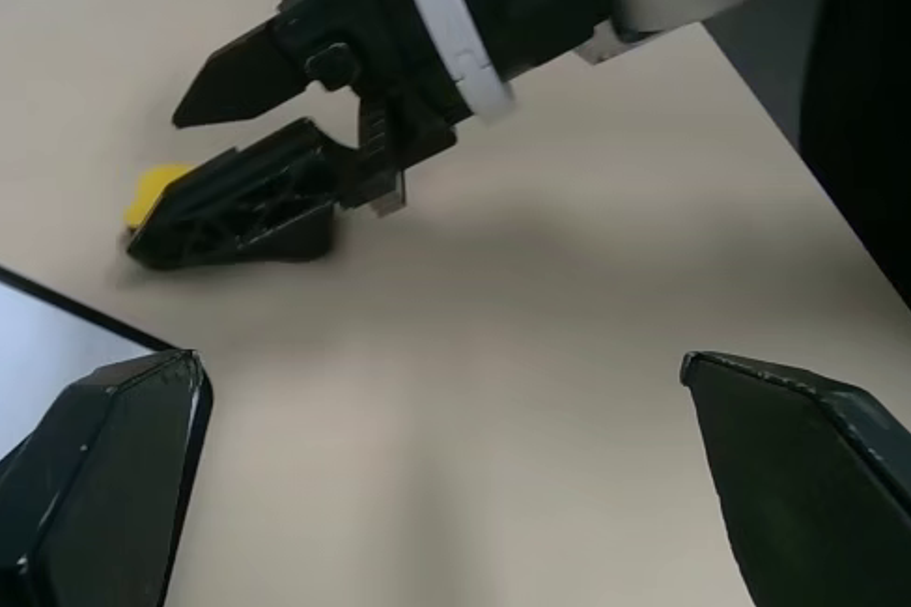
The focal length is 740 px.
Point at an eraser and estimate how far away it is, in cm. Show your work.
Position in the image: (150, 195)
Edge pixels: (124, 220), (172, 165)
Span in pixels = √((172 - 124)² + (220 - 165)²) = 73 px
True span ≈ 2.6 cm
Depth = focal length · true span / span in pixels = 740 · 2.6 / 73 = 26.4 cm
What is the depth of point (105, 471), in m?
0.069
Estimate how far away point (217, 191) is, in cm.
23.1
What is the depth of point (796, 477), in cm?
7.7
